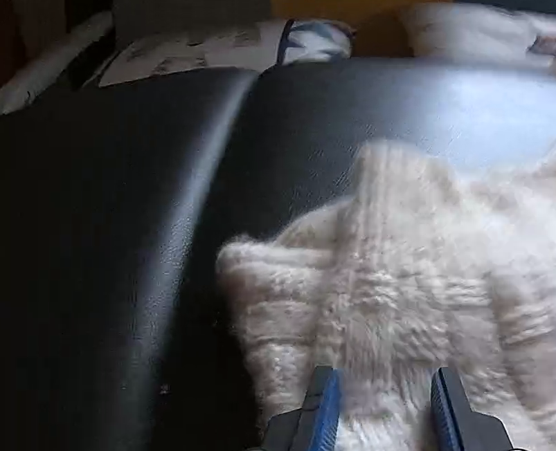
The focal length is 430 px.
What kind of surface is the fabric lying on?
A black, padded, leather-like surface.
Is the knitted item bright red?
No, it's cream or off-white.
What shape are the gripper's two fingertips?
They are narrow and taper toward their tips.
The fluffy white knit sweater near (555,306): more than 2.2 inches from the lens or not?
Yes
